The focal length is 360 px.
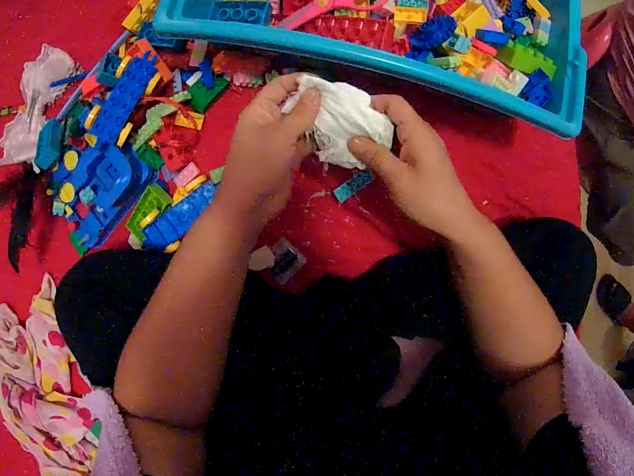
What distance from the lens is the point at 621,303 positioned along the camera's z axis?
103.3 centimetres

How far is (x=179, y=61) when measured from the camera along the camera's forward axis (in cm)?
36.2

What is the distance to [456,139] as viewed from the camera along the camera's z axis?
0.421 meters

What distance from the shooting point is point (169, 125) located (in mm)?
376

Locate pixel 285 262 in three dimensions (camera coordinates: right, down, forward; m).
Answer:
(-0.038, 0.029, 0.432)

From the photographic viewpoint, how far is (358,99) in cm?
24.6

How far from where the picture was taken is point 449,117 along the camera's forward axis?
0.420 metres

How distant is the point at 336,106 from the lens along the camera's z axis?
0.250 metres

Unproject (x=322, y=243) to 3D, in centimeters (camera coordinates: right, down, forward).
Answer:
(0.6, 0.6, 42.9)

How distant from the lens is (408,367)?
0.394 metres

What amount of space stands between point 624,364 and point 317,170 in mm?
1571

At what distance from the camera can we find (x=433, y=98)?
422mm

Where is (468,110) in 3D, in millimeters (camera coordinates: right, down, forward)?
(193, -167, 417)
